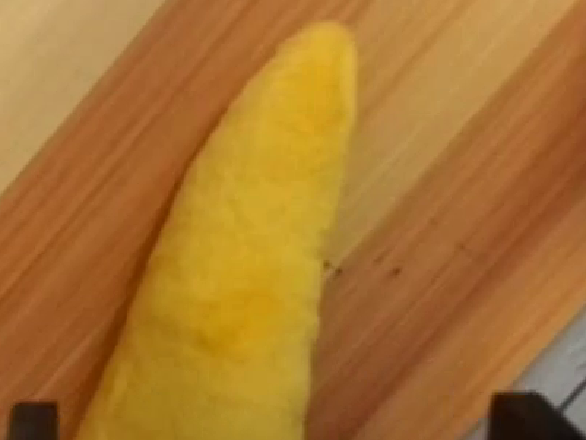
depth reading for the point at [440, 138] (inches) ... 8.6
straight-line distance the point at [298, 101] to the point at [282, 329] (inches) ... 1.6
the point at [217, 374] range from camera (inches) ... 7.4
